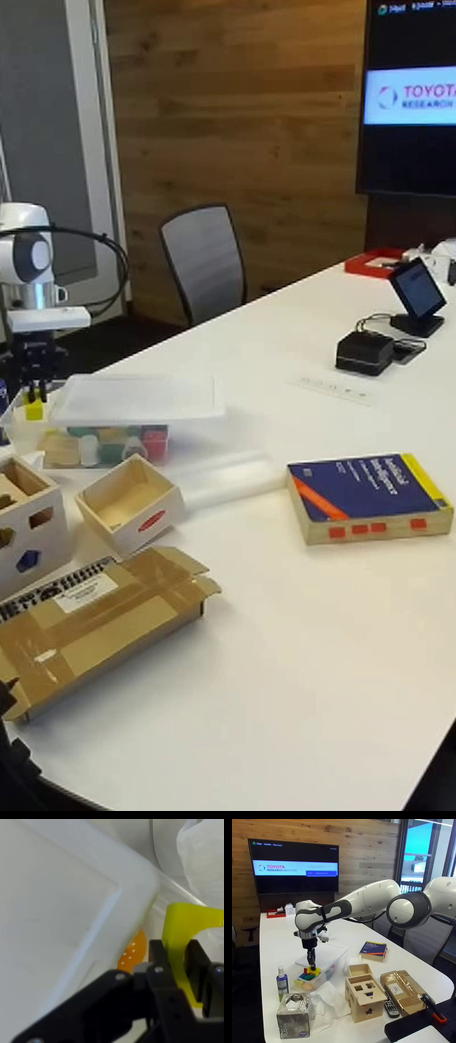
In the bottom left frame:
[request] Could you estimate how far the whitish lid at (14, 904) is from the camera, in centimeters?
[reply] 17.2 cm.
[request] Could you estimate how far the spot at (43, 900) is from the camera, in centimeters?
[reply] 17.2 cm.
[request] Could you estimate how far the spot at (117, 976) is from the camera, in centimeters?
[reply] 11.9 cm.
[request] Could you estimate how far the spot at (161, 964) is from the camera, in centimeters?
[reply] 13.4 cm.
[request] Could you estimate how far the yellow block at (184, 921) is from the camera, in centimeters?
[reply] 15.8 cm.
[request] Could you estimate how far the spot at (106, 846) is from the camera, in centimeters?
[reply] 16.4 cm.
